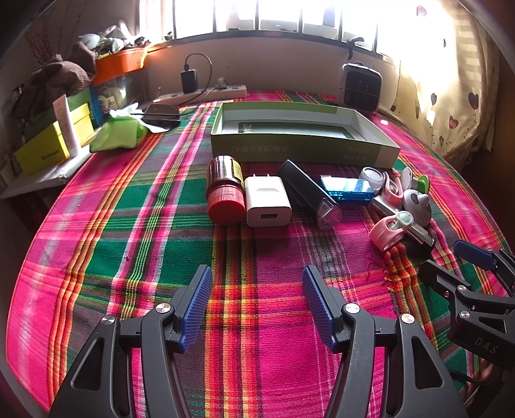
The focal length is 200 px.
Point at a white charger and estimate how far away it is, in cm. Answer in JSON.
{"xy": [267, 201], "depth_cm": 14.2}
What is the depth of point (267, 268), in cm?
12.7
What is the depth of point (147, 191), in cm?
18.3
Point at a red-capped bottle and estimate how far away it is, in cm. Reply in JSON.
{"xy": [224, 190], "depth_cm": 13.8}
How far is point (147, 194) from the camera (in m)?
0.180
